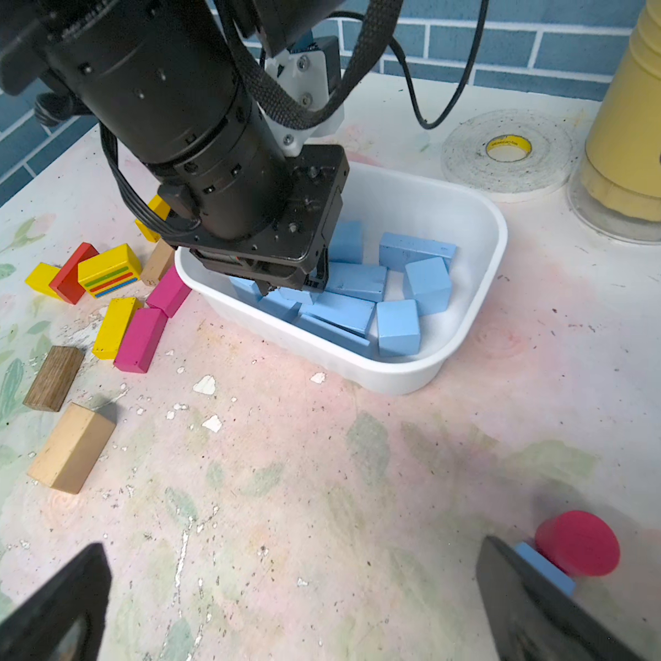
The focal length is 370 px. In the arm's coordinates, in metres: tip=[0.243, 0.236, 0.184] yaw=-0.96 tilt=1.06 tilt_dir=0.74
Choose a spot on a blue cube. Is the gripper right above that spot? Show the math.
Blue cube: at (427, 281)
Spot straight below the gripper: (344, 586)
Error right in the image: about 0.083 m
Error up in the image: about 0.191 m
Image right, in the arm's axes = (cos(yaw), sin(yaw)) = (cos(-0.96), sin(-0.96)) = (0.574, -0.819)
Image up, in the arm's axes = (-sin(yaw), cos(yaw)) = (0.819, 0.574)
Move = error right * image right + error up * image up = 0.083 * (0.574, -0.819) + 0.191 * (0.819, 0.574) = (0.204, 0.042) m
Goal = tip + move = (0.243, 0.236) + (0.204, 0.042) = (0.447, 0.278) m
Distance to move = sqrt(0.204^2 + 0.042^2) = 0.208 m
Lined up (within 0.02 m)? 0.208 >= 0.02, so no
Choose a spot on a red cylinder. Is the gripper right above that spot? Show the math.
Red cylinder: at (577, 542)
Spot straight below the gripper: (344, 586)
Error right in the image: about 0.127 m
Error up in the image: about 0.018 m
Image right, in the arm's axes = (cos(yaw), sin(yaw)) = (cos(-0.96), sin(-0.96)) = (0.574, -0.819)
Image up, in the arm's axes = (-sin(yaw), cos(yaw)) = (0.819, 0.574)
Move = error right * image right + error up * image up = 0.127 * (0.574, -0.819) + 0.018 * (0.819, 0.574) = (0.088, -0.094) m
Goal = tip + move = (0.243, 0.236) + (0.088, -0.094) = (0.331, 0.142) m
Distance to move = sqrt(0.088^2 + (-0.094)^2) = 0.129 m
Lined up (within 0.02 m)? 0.129 >= 0.02, so no
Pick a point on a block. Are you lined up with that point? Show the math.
Block: at (63, 464)
Spot straight below the gripper: (344, 586)
Error right in the image: about -0.210 m
Error up in the image: about 0.074 m
Image right, in the arm's axes = (cos(yaw), sin(yaw)) = (cos(-0.96), sin(-0.96)) = (0.574, -0.819)
Image up, in the arm's axes = (-sin(yaw), cos(yaw)) = (0.819, 0.574)
Move = error right * image right + error up * image up = -0.210 * (0.574, -0.819) + 0.074 * (0.819, 0.574) = (-0.060, 0.214) m
Goal = tip + move = (0.243, 0.236) + (-0.060, 0.214) = (0.183, 0.450) m
Distance to move = sqrt((-0.060)^2 + 0.214^2) = 0.222 m
Lined up (within 0.02 m)? 0.222 >= 0.02, so no
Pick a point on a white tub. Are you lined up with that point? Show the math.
White tub: at (401, 202)
Spot straight below the gripper: (344, 586)
Error right in the image: about 0.075 m
Error up in the image: about 0.266 m
Image right, in the arm's axes = (cos(yaw), sin(yaw)) = (cos(-0.96), sin(-0.96)) = (0.574, -0.819)
Image up, in the arm's axes = (-sin(yaw), cos(yaw)) = (0.819, 0.574)
Move = error right * image right + error up * image up = 0.075 * (0.574, -0.819) + 0.266 * (0.819, 0.574) = (0.261, 0.091) m
Goal = tip + move = (0.243, 0.236) + (0.261, 0.091) = (0.504, 0.327) m
Distance to move = sqrt(0.261^2 + 0.091^2) = 0.276 m
Lined up (within 0.02 m)? 0.276 >= 0.02, so no
